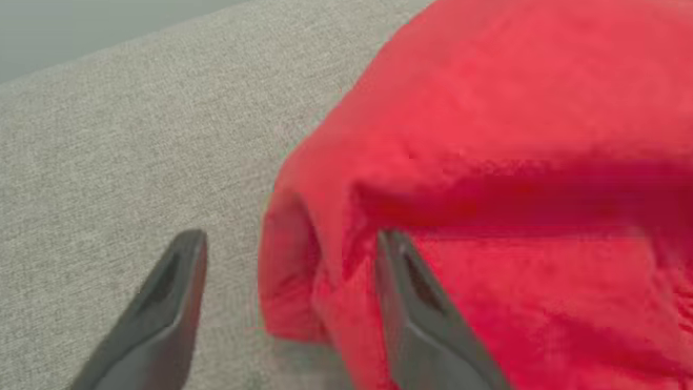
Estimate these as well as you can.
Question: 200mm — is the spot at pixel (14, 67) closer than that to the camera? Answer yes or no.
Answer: No

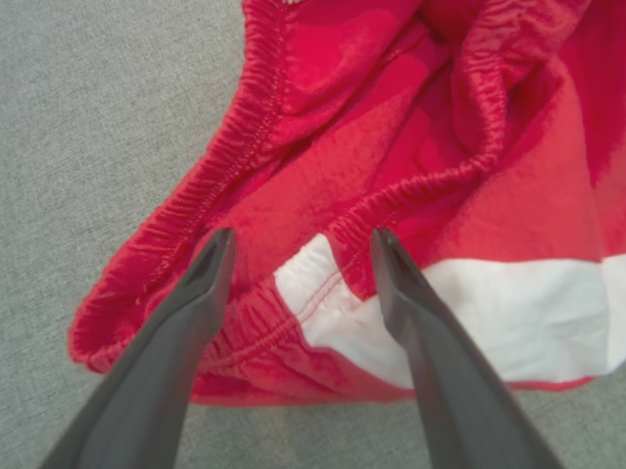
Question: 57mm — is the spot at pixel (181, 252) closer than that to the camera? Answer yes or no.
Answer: No

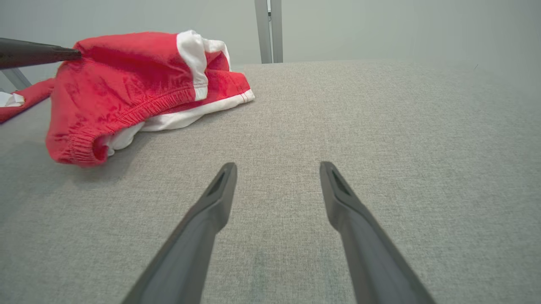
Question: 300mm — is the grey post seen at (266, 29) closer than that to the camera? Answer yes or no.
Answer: No

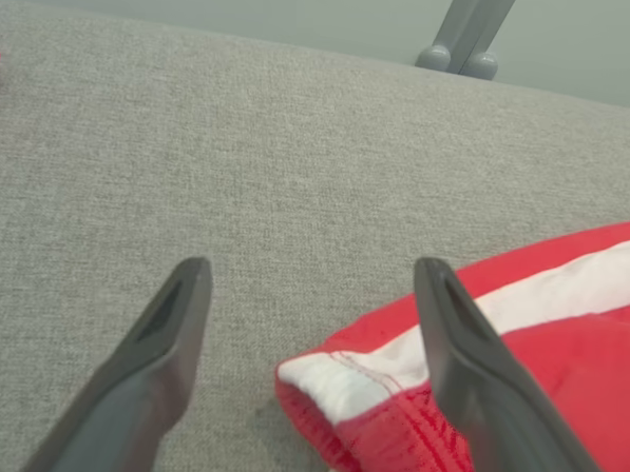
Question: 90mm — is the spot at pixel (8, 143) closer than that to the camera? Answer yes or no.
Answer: No

